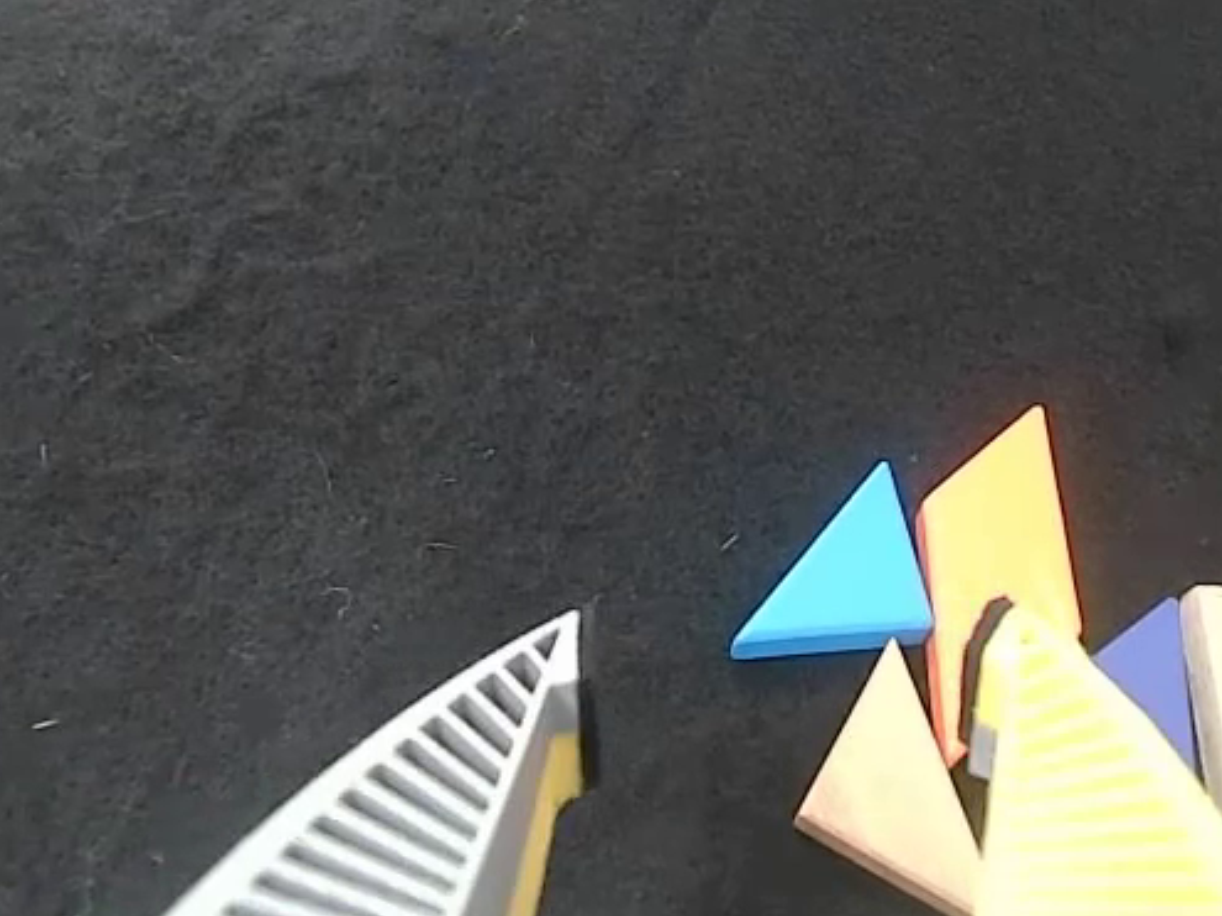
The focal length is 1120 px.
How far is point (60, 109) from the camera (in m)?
0.243
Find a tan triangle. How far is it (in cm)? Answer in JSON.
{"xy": [892, 788], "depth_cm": 17.4}
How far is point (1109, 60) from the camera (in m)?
0.280
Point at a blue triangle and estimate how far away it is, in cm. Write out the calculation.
Location: (840, 578)
Edges: (803, 554), (912, 643)
Apparent size = √((912 − 803)² + (643 − 554)²) = 141 px
True size ≈ 2.3 cm
Depth = focal length × true size / apparent size = 1120 × 2.3 / 141 = 18.3 cm
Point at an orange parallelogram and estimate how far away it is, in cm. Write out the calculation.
Location: (998, 522)
Edges: (928, 590), (1076, 578)
Apparent size = √((1076 − 928)² + (590 − 578)²) = 148 px
True size ≈ 2.6 cm
Depth = focal length × true size / apparent size = 1120 × 2.6 / 148 = 19.7 cm
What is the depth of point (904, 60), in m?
0.276
